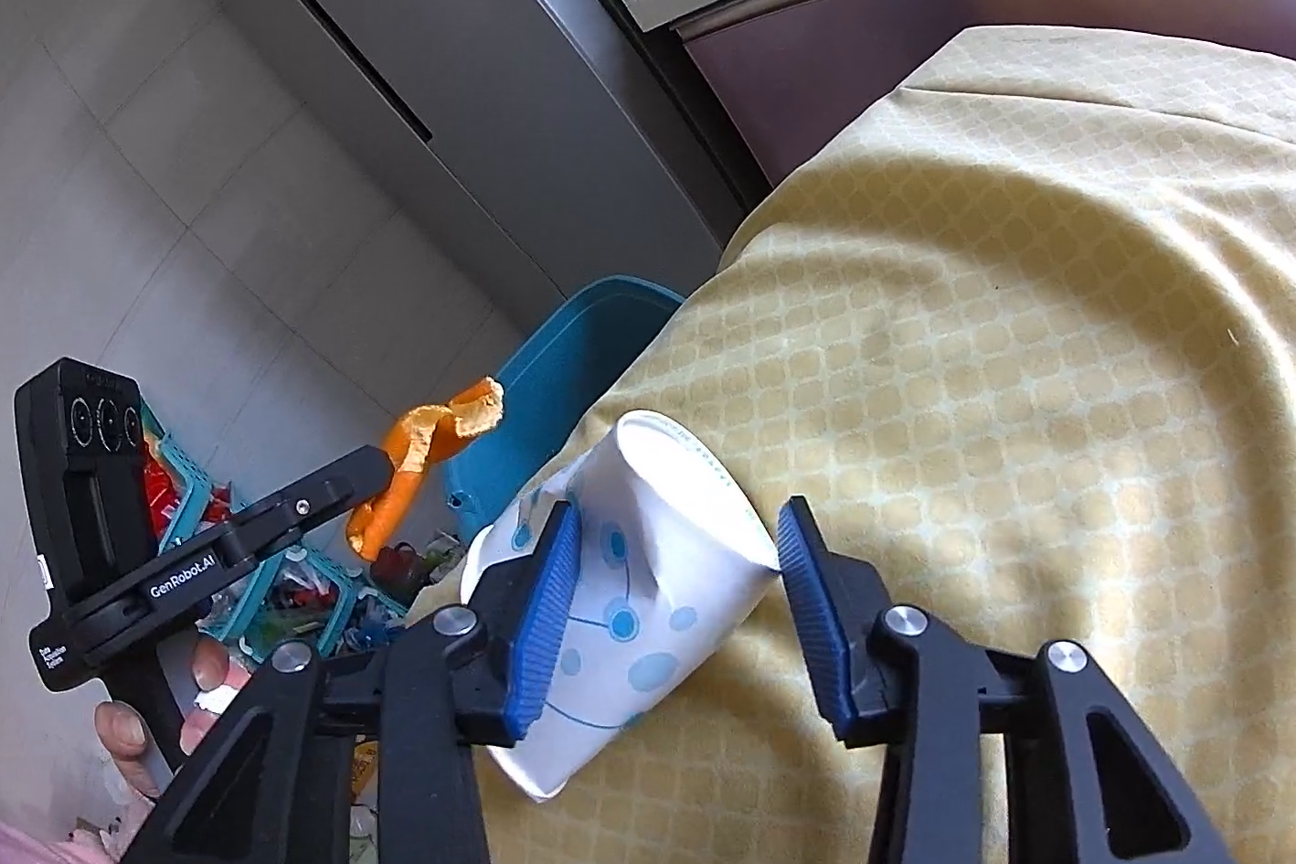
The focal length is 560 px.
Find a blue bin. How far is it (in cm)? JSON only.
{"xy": [592, 337], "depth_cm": 44.1}
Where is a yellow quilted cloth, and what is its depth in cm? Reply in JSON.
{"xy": [1060, 337], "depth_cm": 12.8}
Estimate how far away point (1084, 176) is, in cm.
14.8
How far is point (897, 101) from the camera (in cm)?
24.4
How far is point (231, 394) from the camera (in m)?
1.037
